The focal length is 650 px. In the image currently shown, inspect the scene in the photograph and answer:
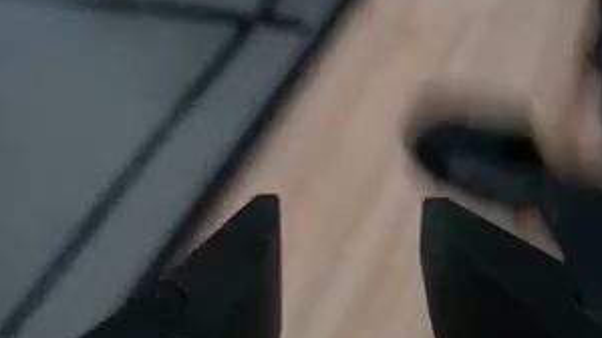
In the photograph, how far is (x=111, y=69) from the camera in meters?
2.44

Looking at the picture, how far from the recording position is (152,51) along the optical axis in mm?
2427

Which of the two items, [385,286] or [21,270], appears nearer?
[385,286]

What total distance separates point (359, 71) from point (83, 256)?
4.677 feet

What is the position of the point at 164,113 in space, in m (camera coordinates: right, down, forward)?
(-0.458, -0.186, 2.168)

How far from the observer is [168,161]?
2.00 meters

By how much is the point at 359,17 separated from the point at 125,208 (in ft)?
4.53

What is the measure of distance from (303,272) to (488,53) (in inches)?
10.94

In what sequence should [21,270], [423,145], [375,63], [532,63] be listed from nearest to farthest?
1. [423,145]
2. [532,63]
3. [375,63]
4. [21,270]

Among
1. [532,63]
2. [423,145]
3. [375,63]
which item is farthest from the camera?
[375,63]

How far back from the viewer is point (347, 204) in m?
0.55

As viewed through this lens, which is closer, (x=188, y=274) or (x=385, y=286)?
(x=188, y=274)

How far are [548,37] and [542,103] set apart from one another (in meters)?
0.09

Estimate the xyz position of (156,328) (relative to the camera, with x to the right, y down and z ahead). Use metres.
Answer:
(-0.014, 0.015, 0.064)

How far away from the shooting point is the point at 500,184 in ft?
0.76

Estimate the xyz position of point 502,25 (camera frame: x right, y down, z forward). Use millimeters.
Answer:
(198, -142, 634)

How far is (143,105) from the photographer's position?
2228 millimetres

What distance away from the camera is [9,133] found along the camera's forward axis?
235.6 cm

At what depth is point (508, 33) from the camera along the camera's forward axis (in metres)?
0.62

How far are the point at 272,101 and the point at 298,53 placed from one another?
70 mm

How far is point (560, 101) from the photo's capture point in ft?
1.80

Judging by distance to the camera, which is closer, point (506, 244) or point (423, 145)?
point (506, 244)

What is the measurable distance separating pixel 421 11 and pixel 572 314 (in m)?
0.65
